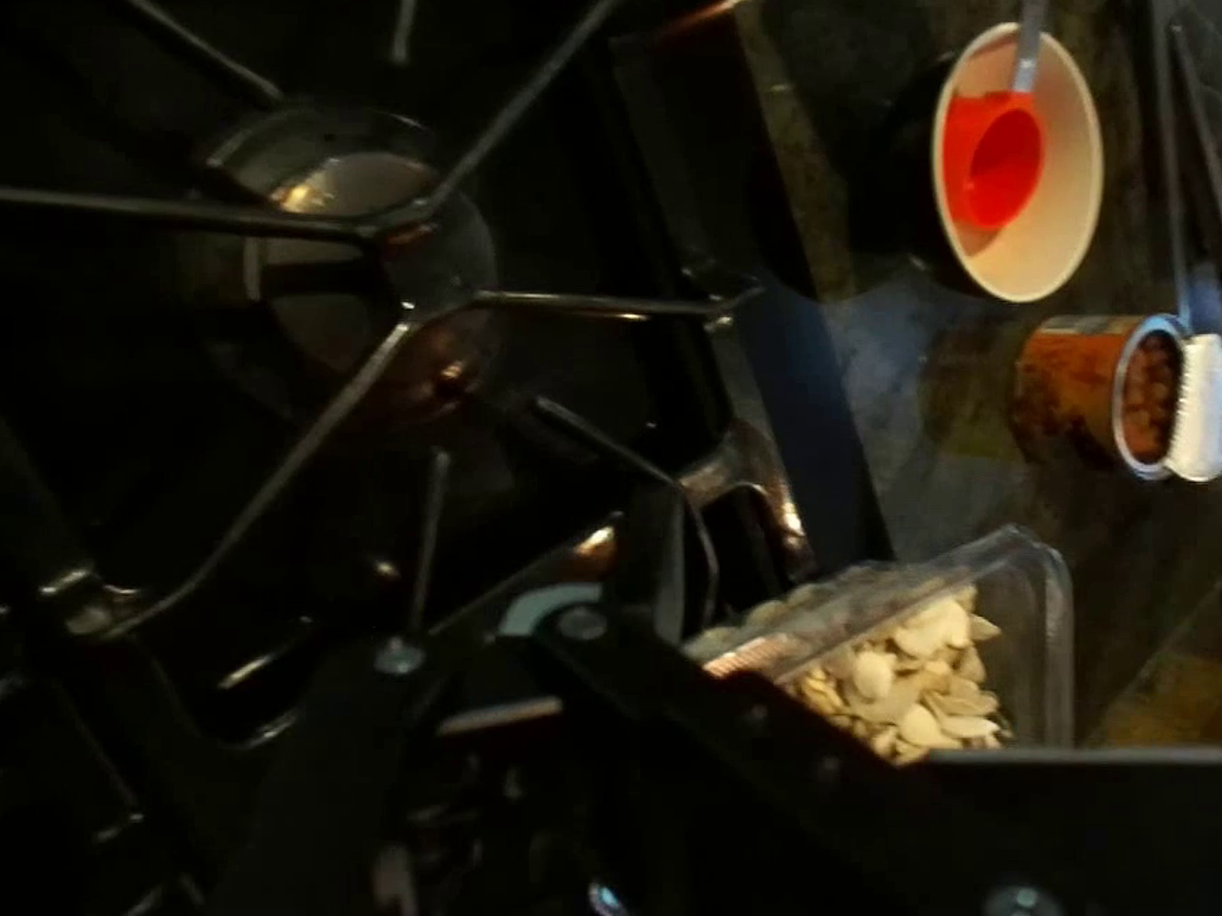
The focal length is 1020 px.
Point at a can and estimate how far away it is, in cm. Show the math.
Pixel: (1076, 403)
Edges: (1014, 379), (1177, 399)
Apparent size = sqrt((1177 - 1014)**2 + (399 - 379)**2) = 164 px
True size ~ 8.6 cm
Distance = focal length * true size / apparent size = 1020 * 8.6 / 164 = 53.5 cm
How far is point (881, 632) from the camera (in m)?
0.325
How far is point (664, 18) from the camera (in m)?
0.374
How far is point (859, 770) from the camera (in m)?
0.085
